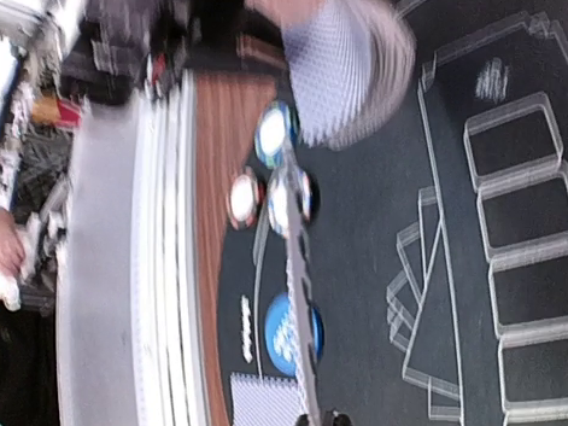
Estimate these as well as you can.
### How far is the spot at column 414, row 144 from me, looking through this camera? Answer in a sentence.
The spot at column 414, row 144 appears at a camera distance of 0.216 m.

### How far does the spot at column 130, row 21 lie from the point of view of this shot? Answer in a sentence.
The distance from the camera to the spot at column 130, row 21 comes out to 0.097 m.

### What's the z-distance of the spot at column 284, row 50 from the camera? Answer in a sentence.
Along the camera's viewing axis, the spot at column 284, row 50 is 0.200 m out.

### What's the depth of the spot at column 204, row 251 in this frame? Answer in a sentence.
The spot at column 204, row 251 appears at a camera distance of 0.360 m.

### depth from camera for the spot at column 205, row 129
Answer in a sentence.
The depth of the spot at column 205, row 129 is 0.404 m.

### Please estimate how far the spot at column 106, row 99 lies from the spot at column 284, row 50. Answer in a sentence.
The spot at column 106, row 99 and the spot at column 284, row 50 sit about 0.117 m from each other.

